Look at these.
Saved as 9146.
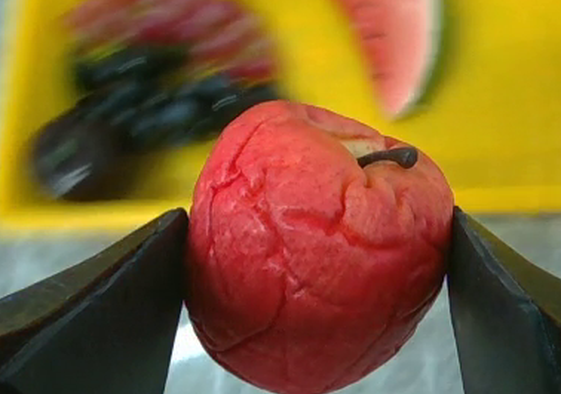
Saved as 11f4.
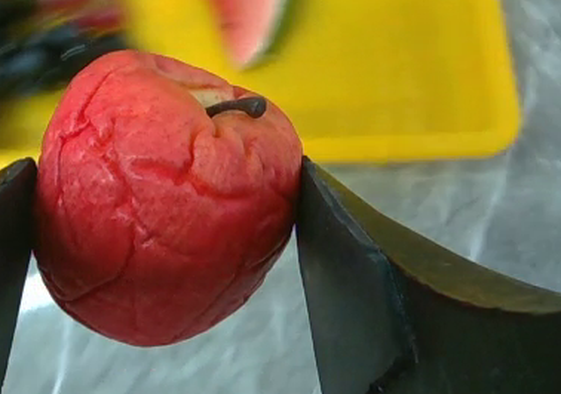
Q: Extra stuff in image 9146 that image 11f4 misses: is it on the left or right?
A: left
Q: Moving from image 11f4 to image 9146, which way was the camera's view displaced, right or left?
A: left
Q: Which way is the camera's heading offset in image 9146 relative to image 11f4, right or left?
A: left
